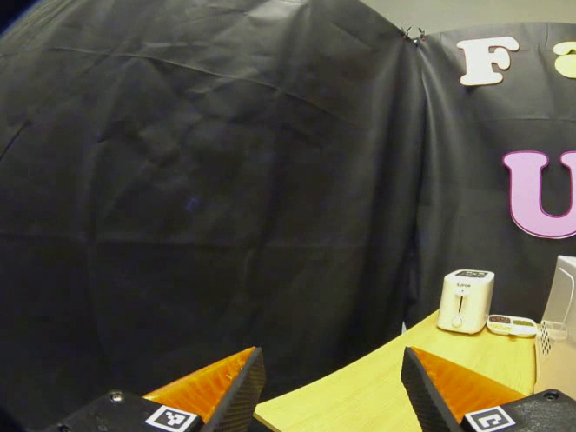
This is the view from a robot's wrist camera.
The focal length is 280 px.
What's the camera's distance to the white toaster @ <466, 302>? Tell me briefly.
54.7cm, roughly.
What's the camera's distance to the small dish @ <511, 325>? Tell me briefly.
51.0cm, roughly.
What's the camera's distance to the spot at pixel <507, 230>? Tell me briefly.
65.8cm, roughly.
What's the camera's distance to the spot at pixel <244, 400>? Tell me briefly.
9.3cm, roughly.
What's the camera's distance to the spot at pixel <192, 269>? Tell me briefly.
43.5cm, roughly.
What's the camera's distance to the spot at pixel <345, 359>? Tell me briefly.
62.9cm, roughly.
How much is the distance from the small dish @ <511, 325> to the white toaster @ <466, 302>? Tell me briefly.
Roughly 18.7cm in a straight line.
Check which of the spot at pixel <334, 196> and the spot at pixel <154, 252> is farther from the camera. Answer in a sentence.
I think the spot at pixel <334, 196>.
